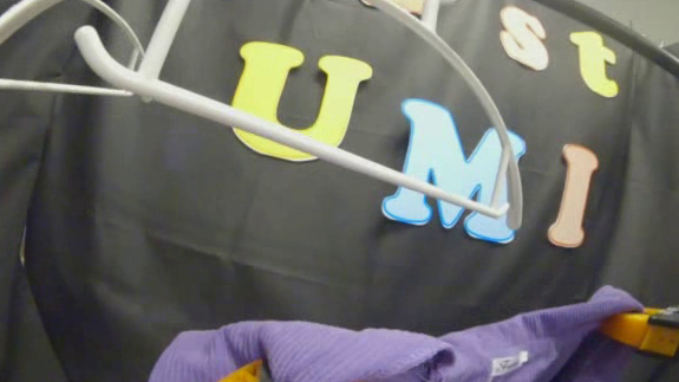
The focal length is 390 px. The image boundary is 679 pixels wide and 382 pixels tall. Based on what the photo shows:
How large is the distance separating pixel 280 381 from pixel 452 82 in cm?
85.3

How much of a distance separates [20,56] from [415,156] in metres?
0.982

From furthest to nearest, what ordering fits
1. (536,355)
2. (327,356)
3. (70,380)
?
(70,380) → (536,355) → (327,356)

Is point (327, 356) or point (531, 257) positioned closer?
point (327, 356)

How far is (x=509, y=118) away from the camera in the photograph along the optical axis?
31.90 inches

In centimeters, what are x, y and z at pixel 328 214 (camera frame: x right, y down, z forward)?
(-2.1, 5.5, 76.8)

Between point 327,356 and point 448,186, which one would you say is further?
point 448,186

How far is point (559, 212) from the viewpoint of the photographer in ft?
2.584

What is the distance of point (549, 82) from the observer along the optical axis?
822 mm

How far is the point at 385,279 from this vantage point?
29.78 inches

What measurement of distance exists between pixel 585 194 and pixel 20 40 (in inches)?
56.92

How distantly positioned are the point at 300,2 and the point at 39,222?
0.956 meters

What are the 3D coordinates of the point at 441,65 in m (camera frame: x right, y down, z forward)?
(0.253, -0.331, 0.837)

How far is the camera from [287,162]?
2.555ft

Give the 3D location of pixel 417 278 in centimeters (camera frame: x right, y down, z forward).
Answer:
(16.6, 20.5, 75.8)

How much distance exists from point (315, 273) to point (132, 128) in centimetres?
56.0

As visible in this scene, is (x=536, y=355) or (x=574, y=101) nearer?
(x=536, y=355)

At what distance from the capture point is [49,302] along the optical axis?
0.743 m

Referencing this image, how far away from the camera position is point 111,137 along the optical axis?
76.2cm

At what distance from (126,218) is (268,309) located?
1.304 ft

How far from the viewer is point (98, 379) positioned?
75.6 centimetres

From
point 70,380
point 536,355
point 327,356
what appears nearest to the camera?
point 327,356

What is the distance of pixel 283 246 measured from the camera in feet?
2.504
